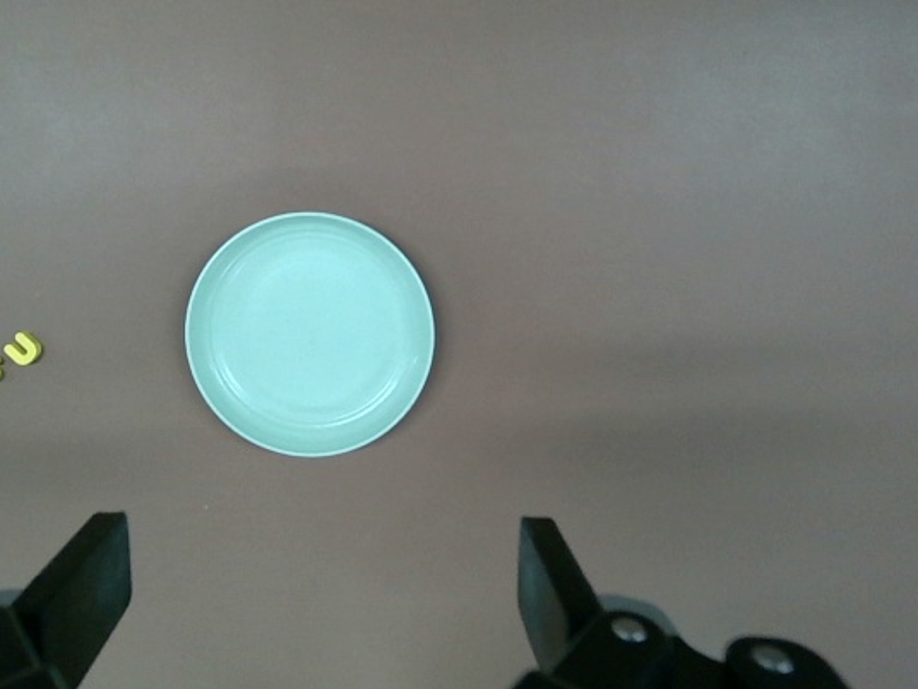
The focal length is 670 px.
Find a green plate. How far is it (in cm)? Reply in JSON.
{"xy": [310, 333], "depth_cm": 55.0}
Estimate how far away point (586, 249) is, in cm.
54.3
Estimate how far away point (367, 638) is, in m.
0.59
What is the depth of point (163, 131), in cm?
53.7
